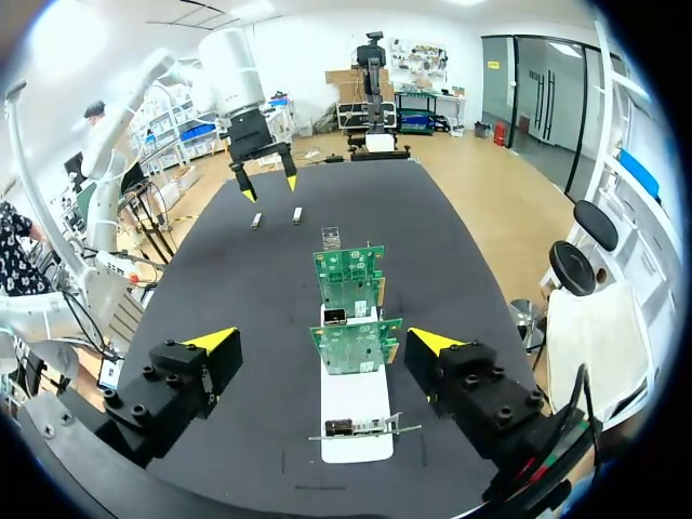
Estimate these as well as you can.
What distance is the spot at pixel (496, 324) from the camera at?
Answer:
Estimated at 10.3 in.
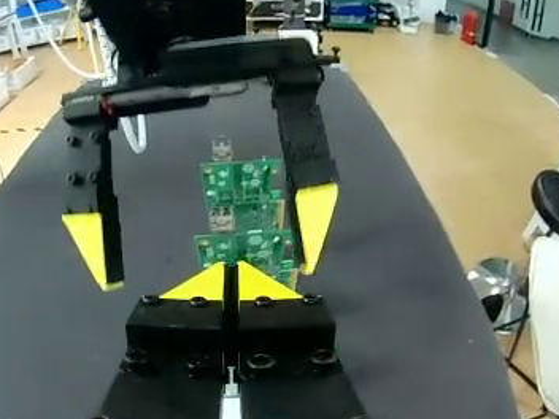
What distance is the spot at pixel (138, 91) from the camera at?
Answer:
Estimated at 6.0 in.
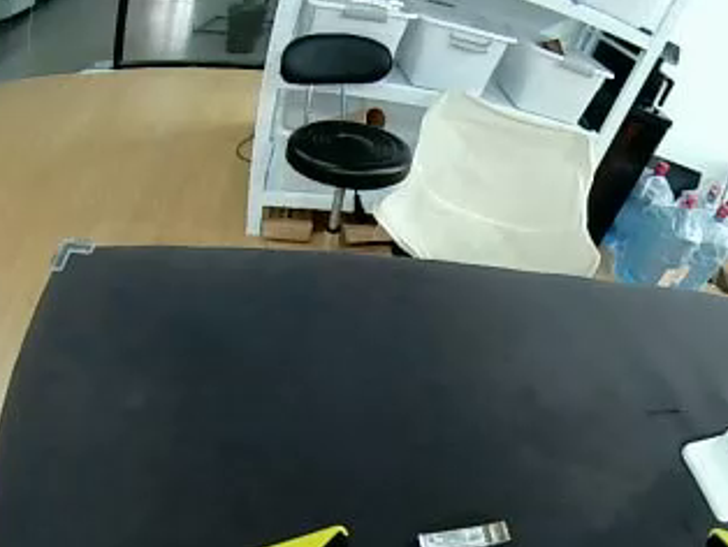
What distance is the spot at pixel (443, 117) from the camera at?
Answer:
Estimated at 51.7 in.
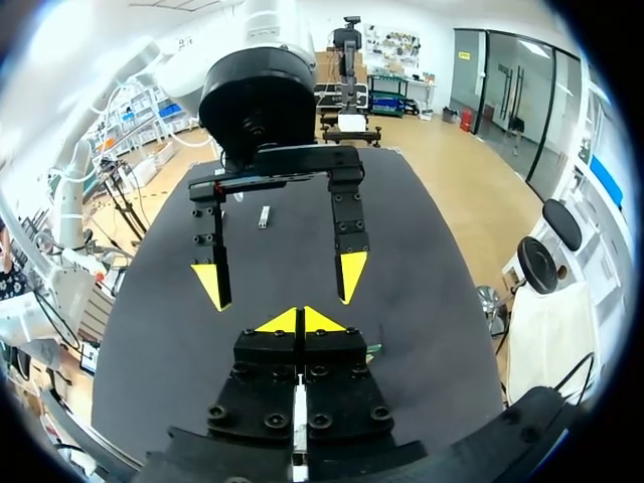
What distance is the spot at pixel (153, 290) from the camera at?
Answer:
Estimated at 12.1 in.
